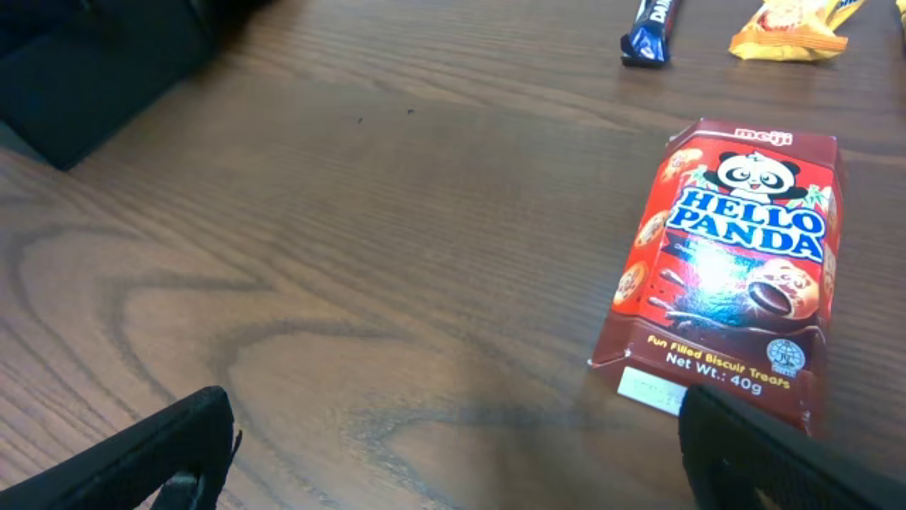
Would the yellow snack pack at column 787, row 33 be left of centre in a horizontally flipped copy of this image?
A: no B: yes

B

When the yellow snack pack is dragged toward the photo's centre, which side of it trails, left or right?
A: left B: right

B

